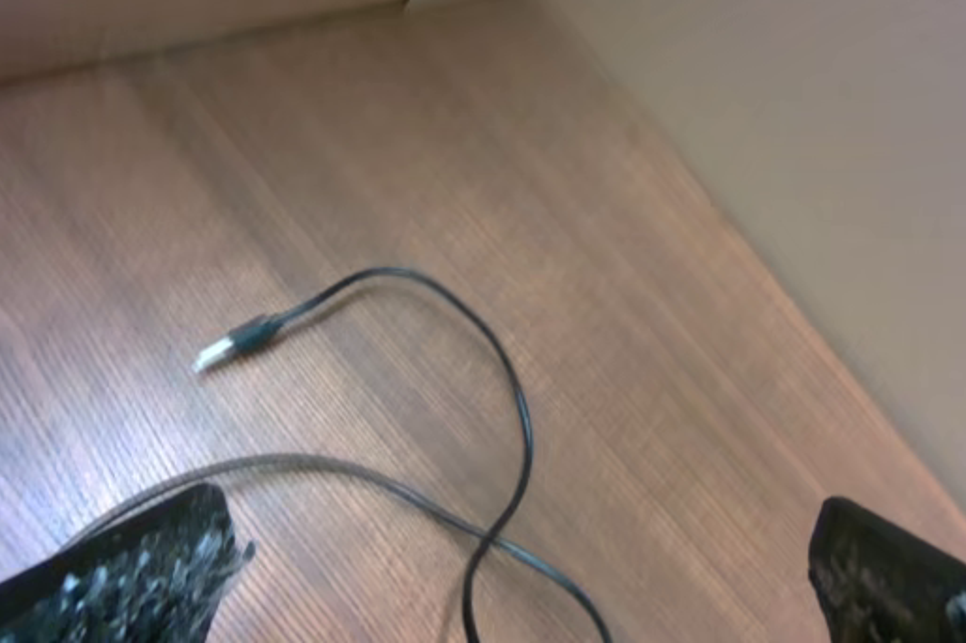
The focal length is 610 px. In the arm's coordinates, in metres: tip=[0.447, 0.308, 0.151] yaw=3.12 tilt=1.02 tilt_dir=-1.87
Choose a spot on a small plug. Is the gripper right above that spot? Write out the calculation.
Small plug: at (249, 339)
Where the gripper would land: (343, 587)
Offset right in the image ≈ -0.053 m
Offset up in the image ≈ 0.091 m
Image right, in the arm's axes = (cos(yaw), sin(yaw)) = (cos(3.12), sin(3.12)) = (-1.000, 0.022)
Image up, in the arm's axes = (-sin(yaw), cos(yaw)) = (-0.022, -1.000)
Move = offset right × image right + offset up × image up = -0.053 × (-1.000, 0.022) + 0.091 × (-0.022, -1.000) = (0.051, -0.092) m
New position = tip + move = (0.447, 0.308) + (0.051, -0.092) = (0.498, 0.216) m
Length of the move = √(0.051² + (-0.092)²) = 0.105 m
Lined up (within 0.02 m)? 0.105 ≥ 0.02, so no
